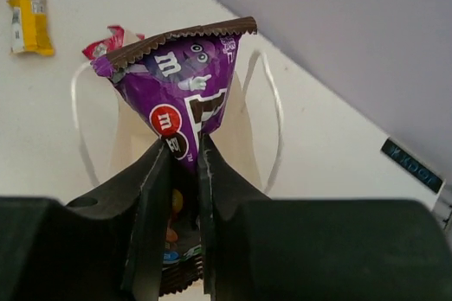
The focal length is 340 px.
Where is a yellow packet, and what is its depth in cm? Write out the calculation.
Position in the image: (29, 21)
Opposite edges: (12, 27), (46, 24)
Size in the image = √((46 − 12)² + (27 − 24)²) = 34 px
Real size ≈ 5.3 cm
Depth = focal length × real size ÷ size in the image = 340 × 5.3 ÷ 34 = 53.0 cm
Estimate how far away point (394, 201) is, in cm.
3.5
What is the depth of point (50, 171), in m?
0.489
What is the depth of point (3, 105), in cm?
52.1
